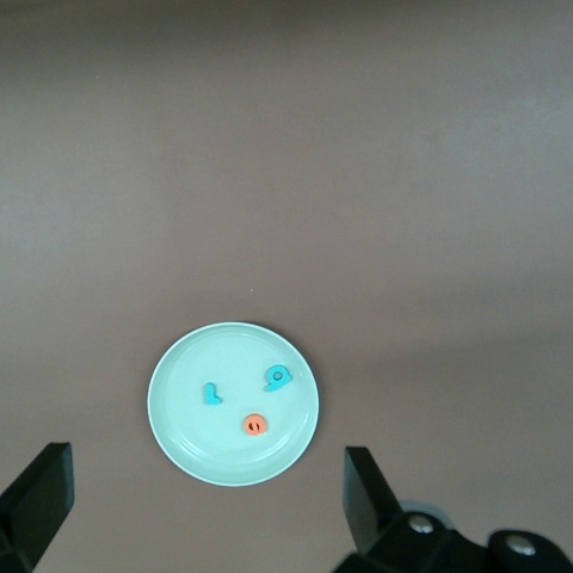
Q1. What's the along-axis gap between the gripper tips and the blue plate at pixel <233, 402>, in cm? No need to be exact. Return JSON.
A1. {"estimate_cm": 38}

